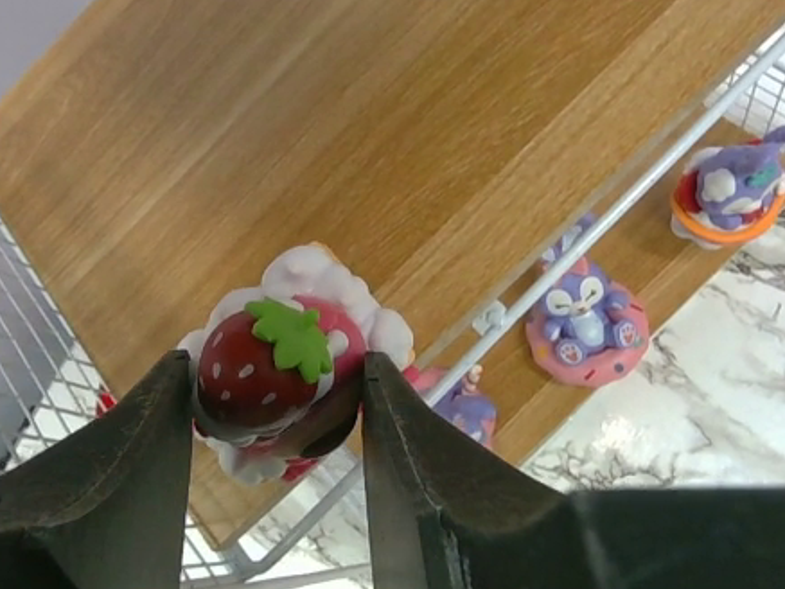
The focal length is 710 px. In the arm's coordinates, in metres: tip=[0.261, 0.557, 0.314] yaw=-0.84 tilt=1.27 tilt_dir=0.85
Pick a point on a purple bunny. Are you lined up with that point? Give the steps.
Purple bunny: at (740, 180)
Spot straight below the gripper: (279, 371)
Gap right in the image ≈ 0.141 m
Gap up in the image ≈ 0.118 m
Image right, in the arm's axes = (cos(yaw), sin(yaw)) = (cos(-0.84), sin(-0.84)) = (0.667, -0.745)
Image up, in the arm's axes = (-sin(yaw), cos(yaw)) = (0.745, 0.667)
Move = gap right × image right + gap up × image up = 0.141 × (0.667, -0.745) + 0.118 × (0.745, 0.667) = (0.182, -0.026) m
Target = tip + move = (0.261, 0.557) + (0.182, -0.026) = (0.443, 0.531) m
Length of the move = √(0.182² + (-0.026)²) = 0.184 m
Lined up (within 0.02 m)? 0.184 ≥ 0.02, so no
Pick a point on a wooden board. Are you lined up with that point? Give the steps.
Wooden board: at (397, 54)
Spot straight below the gripper: (279, 371)
Gap right in the image ≈ 0.023 m
Gap up in the image ≈ 0.102 m
Image right, in the arm's axes = (cos(yaw), sin(yaw)) = (cos(-0.84), sin(-0.84)) = (0.667, -0.745)
Image up, in the arm's axes = (-sin(yaw), cos(yaw)) = (0.745, 0.667)
Move = gap right × image right + gap up × image up = 0.023 × (0.667, -0.745) + 0.102 × (0.745, 0.667) = (0.091, 0.051) m
Target = tip + move = (0.261, 0.557) + (0.091, 0.051) = (0.352, 0.608) m
Length of the move = √(0.091² + 0.051²) = 0.104 m
Lined up (within 0.02 m)? 0.104 ≥ 0.02, so no
